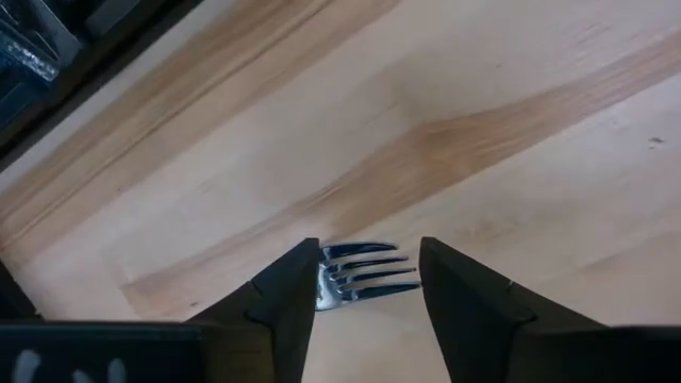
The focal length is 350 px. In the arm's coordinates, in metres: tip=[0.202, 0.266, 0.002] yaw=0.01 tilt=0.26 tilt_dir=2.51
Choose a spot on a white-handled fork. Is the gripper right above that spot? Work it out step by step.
White-handled fork: pixel (356, 272)
Where the gripper would land: (378, 243)
Gap right in the picture ~ -0.007 m
Gap up in the picture ~ -0.011 m
Picture right, in the arm's axes = (cos(yaw), sin(yaw)) = (cos(0.01), sin(0.01)) = (1.000, 0.010)
Picture up, in the arm's axes = (-sin(yaw), cos(yaw)) = (-0.010, 1.000)
Move = gap right * picture right + gap up * picture up = -0.007 * (1.000, 0.010) + (-0.011) * (-0.010, 1.000) = (-0.007, -0.011) m
New position = tip + move = (0.202, 0.266) + (-0.007, -0.011) = (0.195, 0.255) m
Distance to move = sqrt((-0.007)**2 + (-0.011)**2) = 0.013 m
Lined up (within 0.02 m)? 0.013 < 0.02, so yes
